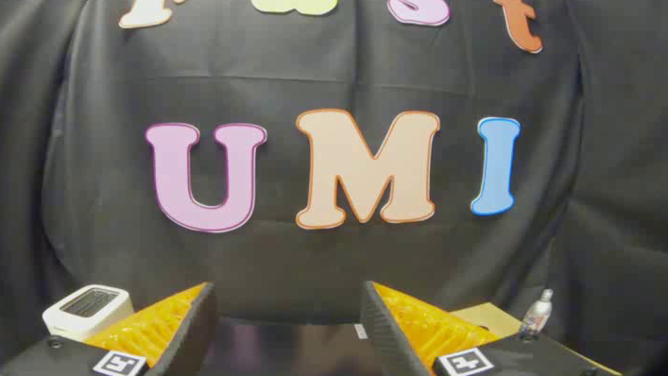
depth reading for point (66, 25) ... 513 mm
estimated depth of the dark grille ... 443 mm
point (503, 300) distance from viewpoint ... 876 mm
